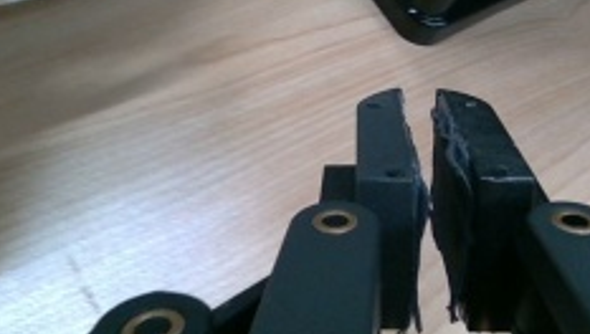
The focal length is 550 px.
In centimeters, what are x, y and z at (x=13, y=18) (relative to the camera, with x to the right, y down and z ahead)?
(-8.8, -4.7, 18.3)

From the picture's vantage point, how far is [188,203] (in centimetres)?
17.1

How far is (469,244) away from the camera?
8.1cm

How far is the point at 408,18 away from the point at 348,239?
0.152m

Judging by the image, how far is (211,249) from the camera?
167 millimetres

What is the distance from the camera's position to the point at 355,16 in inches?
8.33

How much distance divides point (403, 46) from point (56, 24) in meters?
0.122

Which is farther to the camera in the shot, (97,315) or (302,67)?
(302,67)

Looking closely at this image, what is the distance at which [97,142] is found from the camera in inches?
6.82

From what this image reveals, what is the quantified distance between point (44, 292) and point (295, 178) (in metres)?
0.076

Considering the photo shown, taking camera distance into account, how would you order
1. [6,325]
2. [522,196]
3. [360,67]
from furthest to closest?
[360,67], [6,325], [522,196]

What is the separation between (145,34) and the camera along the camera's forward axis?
0.190 metres

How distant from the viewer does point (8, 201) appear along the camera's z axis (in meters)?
0.162

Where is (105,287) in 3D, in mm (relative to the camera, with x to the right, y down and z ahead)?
(-50, 32, 158)

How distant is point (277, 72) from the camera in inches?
7.66

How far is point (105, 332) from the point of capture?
0.063m

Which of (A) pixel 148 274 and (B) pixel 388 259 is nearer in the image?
(B) pixel 388 259

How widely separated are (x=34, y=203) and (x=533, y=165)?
0.167 meters

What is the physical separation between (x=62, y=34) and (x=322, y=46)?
3.42 inches

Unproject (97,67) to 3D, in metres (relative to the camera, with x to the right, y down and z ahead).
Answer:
(-0.062, -0.032, 0.182)

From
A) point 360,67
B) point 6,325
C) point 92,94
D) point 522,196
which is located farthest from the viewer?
point 360,67

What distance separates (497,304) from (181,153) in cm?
11.7

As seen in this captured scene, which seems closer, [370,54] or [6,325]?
[6,325]
